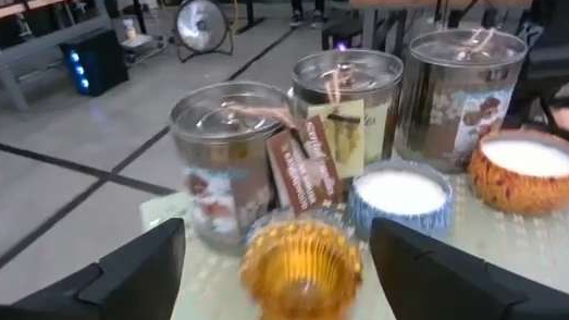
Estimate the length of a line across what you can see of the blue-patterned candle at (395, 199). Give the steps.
True size ≈ 6.3 cm
Opposite edges: (348, 199), (453, 199)
Apparent size = 453 - 348 = 105 px
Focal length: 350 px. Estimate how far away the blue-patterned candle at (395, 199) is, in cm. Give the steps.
Distance from the camera = focal length · true size / apparent size = 350 · 6.3 / 105 = 21.0 cm
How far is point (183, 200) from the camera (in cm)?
29.3
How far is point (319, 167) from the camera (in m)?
0.204
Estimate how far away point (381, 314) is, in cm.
20.6
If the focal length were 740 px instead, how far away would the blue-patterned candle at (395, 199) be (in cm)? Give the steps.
Distance from the camera = focal length · true size / apparent size = 740 · 6.3 / 105 = 44.4 cm
